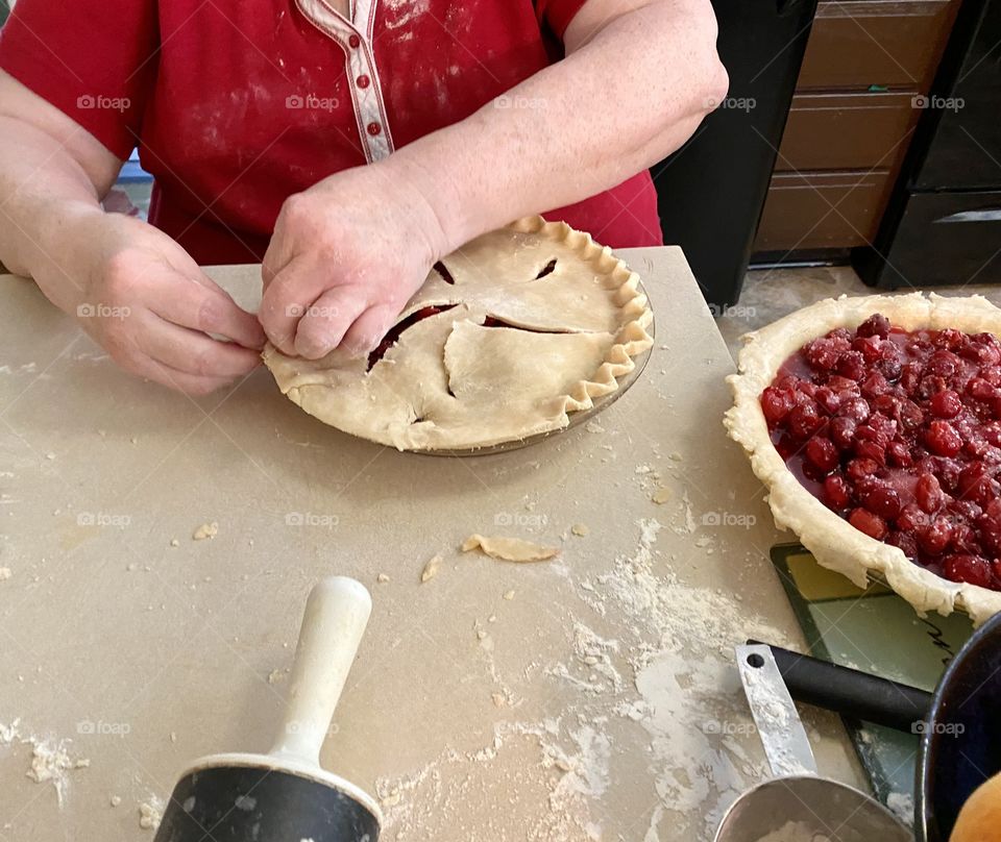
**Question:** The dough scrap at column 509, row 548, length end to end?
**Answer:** 55 millimeters.

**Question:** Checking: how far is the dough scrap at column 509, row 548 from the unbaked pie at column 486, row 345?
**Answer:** 145 millimeters.

